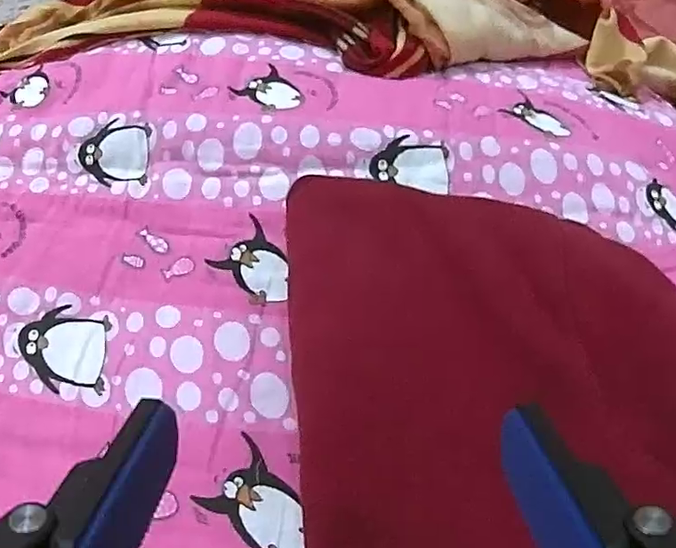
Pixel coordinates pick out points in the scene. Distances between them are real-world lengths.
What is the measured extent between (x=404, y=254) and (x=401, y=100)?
0.529 feet

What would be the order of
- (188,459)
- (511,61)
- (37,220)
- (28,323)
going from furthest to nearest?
(511,61) > (37,220) > (28,323) > (188,459)

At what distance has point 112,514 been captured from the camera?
76 mm

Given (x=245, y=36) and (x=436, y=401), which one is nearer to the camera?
(x=436, y=401)

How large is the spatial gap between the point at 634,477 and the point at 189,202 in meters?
0.279

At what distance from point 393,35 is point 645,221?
0.748 ft

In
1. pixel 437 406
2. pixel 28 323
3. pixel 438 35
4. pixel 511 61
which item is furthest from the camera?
pixel 511 61

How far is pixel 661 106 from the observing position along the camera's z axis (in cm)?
43.5

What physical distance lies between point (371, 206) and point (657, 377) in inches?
6.12

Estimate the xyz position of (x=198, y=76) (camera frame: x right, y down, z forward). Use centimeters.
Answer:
(-10.0, -14.1, 36.4)

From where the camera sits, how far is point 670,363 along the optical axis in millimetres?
207

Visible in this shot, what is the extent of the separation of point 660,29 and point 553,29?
0.492 m

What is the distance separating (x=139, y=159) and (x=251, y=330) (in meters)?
0.142

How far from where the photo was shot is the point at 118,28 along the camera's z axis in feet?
1.241

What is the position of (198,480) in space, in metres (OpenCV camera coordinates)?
(-0.061, 0.091, 0.221)

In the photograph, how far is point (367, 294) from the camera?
226 mm

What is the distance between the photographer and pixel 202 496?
0.708 ft

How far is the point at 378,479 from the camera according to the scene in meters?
0.176

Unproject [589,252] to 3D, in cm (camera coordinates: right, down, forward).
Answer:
(12.1, -1.0, 24.3)

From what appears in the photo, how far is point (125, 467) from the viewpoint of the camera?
8.6cm

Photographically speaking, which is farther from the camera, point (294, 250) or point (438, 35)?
point (438, 35)

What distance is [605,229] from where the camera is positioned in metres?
0.321

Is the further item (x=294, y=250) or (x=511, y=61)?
(x=511, y=61)
